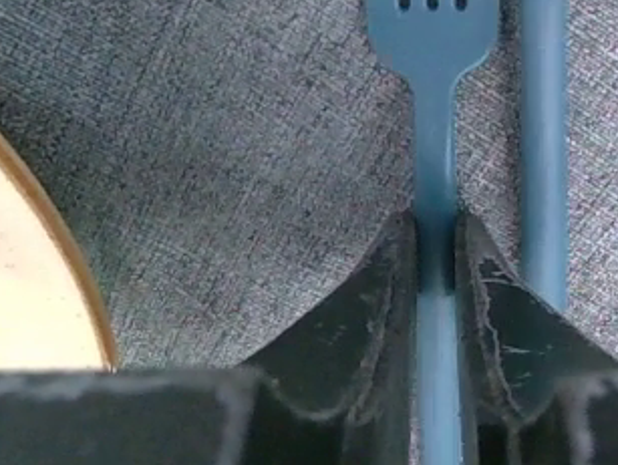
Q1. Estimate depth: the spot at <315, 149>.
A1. 14.5 cm

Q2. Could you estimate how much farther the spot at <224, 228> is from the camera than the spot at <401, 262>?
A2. 3.7 cm

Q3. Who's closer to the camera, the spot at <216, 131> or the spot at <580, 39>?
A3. The spot at <580, 39>

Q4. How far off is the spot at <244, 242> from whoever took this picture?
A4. 15.7 cm

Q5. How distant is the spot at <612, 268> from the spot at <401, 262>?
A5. 5.4 cm

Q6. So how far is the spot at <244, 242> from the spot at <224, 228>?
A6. 0.5 cm

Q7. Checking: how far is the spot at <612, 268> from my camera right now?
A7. 14.8 cm

